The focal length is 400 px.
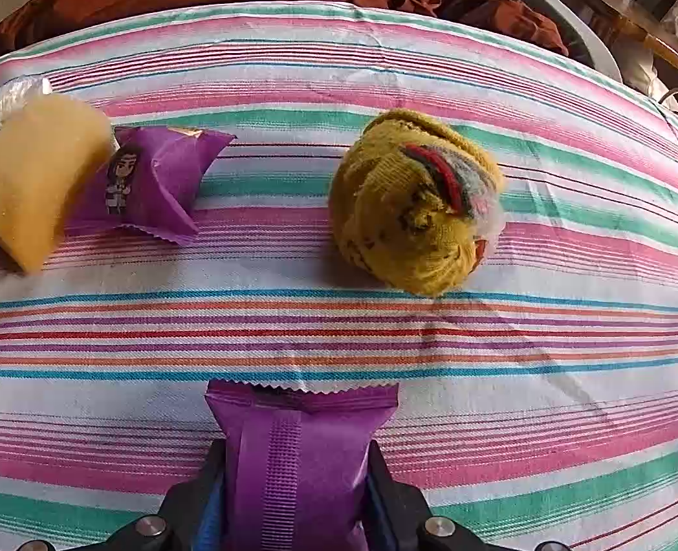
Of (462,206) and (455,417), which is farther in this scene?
(455,417)

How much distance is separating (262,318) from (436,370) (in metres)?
0.06

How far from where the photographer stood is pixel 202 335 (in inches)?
5.08

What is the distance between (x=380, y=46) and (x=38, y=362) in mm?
259

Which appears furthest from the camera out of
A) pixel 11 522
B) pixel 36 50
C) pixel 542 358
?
pixel 36 50

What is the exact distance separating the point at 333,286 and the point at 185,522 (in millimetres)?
95

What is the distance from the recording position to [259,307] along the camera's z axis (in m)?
0.14

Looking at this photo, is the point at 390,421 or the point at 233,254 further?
the point at 233,254

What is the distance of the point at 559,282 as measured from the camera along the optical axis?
163 mm

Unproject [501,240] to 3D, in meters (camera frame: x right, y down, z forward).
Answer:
(0.072, -0.018, 0.166)

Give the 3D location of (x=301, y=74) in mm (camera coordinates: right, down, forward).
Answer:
(-18, -117, 207)

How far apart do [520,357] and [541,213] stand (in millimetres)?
80

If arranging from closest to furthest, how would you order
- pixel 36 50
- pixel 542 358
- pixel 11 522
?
pixel 11 522, pixel 542 358, pixel 36 50

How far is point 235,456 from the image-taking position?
0.09 meters

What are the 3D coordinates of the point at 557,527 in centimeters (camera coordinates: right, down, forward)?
(8.6, 8.8, 11.0)

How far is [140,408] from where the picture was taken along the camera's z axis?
113 millimetres

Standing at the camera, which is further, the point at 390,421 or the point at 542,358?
the point at 542,358

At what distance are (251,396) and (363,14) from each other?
28.4 cm

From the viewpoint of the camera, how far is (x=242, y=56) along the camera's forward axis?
21.1 cm

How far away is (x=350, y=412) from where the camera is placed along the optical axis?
10.1 centimetres

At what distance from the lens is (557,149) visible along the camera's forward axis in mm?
212

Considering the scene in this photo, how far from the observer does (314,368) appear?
0.13 meters

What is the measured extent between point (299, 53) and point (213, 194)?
0.12m
